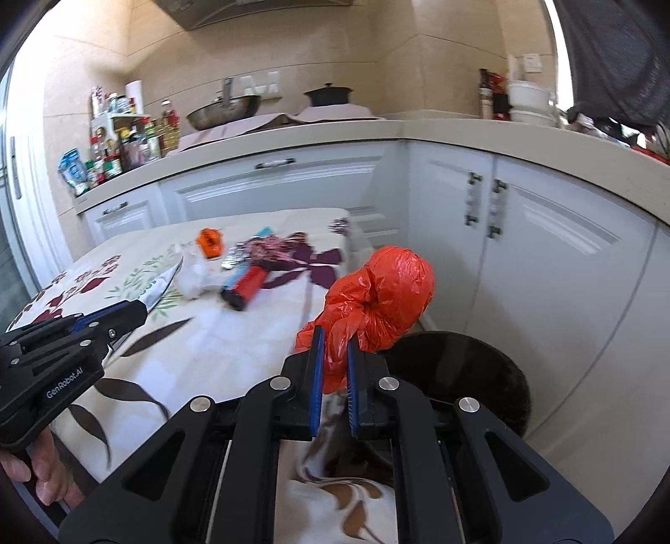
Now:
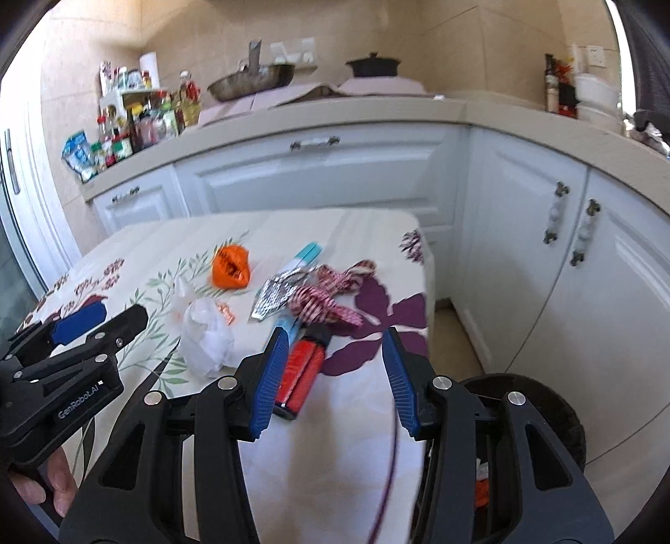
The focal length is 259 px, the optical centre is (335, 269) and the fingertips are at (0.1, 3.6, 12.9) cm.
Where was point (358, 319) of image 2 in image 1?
[290, 259]
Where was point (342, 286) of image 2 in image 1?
[282, 245]
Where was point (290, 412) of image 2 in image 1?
[239, 301]
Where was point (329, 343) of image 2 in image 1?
[269, 272]
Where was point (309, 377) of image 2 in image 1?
[254, 283]
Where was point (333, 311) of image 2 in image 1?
[275, 254]
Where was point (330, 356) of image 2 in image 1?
[270, 280]
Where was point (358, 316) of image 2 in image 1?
[290, 259]
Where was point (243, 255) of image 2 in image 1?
[219, 235]
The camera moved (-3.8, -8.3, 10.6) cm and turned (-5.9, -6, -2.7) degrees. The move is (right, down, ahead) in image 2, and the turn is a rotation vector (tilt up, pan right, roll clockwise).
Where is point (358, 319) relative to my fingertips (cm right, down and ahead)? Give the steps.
Match in image 1: (290, 259)
Lens distortion: small
Corrected for the turn = (290, 259) rotated by (5.9, 6, 2.7) degrees = (318, 231)
Disparity in y = 231 - 319 = -88 px
Pixels from centre = 231 - 269 = -38 px
Depth = (focal length * move down - pixels from centre * move ahead) / disparity = (259 * (-8.3) - (-38) * 10.6) / (-88) = (-2149.7 - (-402.8)) / (-88) = -1746.9 / (-88) = 19.9 cm
Right of the camera = (x - centre x) * depth / focal length = (358 - 335) * 19.9 / 259 = 1.8 cm
Down from the camera = (y - centre y) * depth / focal length = (319 - 269) * 19.9 / 259 = 3.8 cm
Offset = (right, down, depth) - fingertips = (1.8, 3.8, 19.9) - (0.1, 3.6, 12.9) = (1.7, 0.2, 7.0) cm
Between the fingers? no
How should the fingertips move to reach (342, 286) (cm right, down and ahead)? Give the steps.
Match in image 1: (282, 245)
Lens distortion: small
Corrected for the turn = (282, 245) rotated by (5.9, 6, 2.7) degrees = (311, 216)
Disparity in y = 216 - 286 = -70 px
Pixels from centre = 216 - 269 = -53 px
Depth = (focal length * move down - pixels from centre * move ahead) / disparity = (259 * (-8.3) - (-53) * 10.6) / (-70) = (-2149.7 - (-561.8)) / (-70) = -1587.9 / (-70) = 22.7 cm
Right of the camera = (x - centre x) * depth / focal length = (342 - 335) * 22.7 / 259 = 0.6 cm
Down from the camera = (y - centre y) * depth / focal length = (286 - 269) * 22.7 / 259 = 1.5 cm
Offset = (right, down, depth) - fingertips = (0.6, 1.5, 22.7) - (0.1, 3.6, 12.9) = (0.5, -2.1, 9.8) cm
Between the fingers? no
